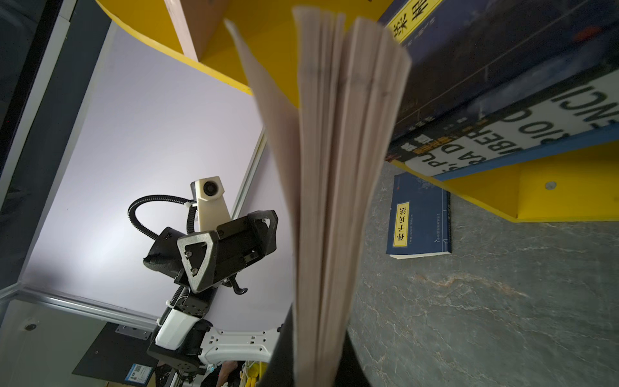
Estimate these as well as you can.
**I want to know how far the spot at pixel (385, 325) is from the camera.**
43.1 cm from the camera.

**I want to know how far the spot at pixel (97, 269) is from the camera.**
72.8 cm from the camera.

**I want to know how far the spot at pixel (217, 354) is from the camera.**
50.9 cm from the camera.

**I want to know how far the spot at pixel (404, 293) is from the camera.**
41.5 cm from the camera.

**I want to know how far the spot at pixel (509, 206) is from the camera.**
26.8 cm from the camera.

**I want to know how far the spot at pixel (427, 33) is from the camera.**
16.4 cm from the camera.

